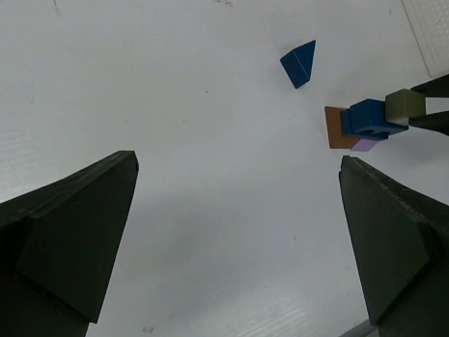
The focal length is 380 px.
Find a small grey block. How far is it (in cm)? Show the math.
Pixel: (404, 104)
Opposite edges: (405, 89), (405, 124)
Size in the image = 124 - 89 = 35 px
Physical size ≈ 3.5 cm
Distance = focal length * physical size / size in the image = 380 * 3.5 / 35 = 38.0 cm
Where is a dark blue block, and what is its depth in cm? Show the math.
Pixel: (296, 63)
Opposite edges: (296, 48), (310, 75)
Size in the image = sqrt((310 - 296)^2 + (75 - 48)^2) = 30 px
Physical size ≈ 3.4 cm
Distance = focal length * physical size / size in the image = 380 * 3.4 / 30 = 43.1 cm
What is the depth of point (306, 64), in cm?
43.1
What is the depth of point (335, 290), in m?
0.404
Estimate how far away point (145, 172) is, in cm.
34.5
